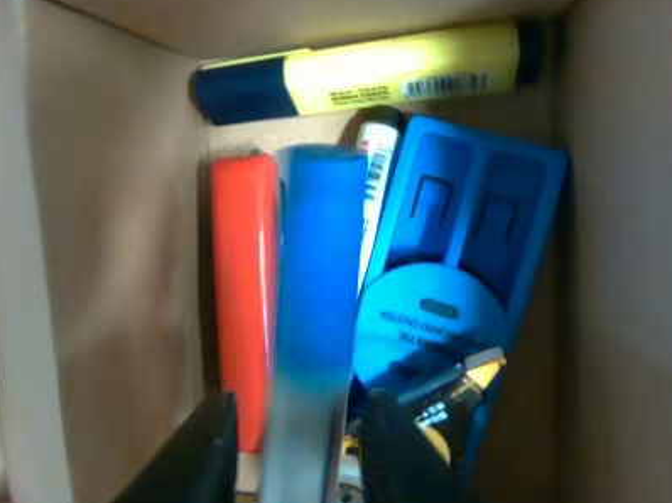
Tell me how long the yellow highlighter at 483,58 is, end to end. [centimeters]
11.7 centimeters
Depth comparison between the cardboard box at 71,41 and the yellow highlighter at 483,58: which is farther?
the yellow highlighter
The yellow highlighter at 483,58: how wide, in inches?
0.8 inches
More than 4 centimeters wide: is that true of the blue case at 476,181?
yes
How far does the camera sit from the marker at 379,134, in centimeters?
18.6 centimeters
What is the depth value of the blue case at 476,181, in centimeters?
18.2 centimeters
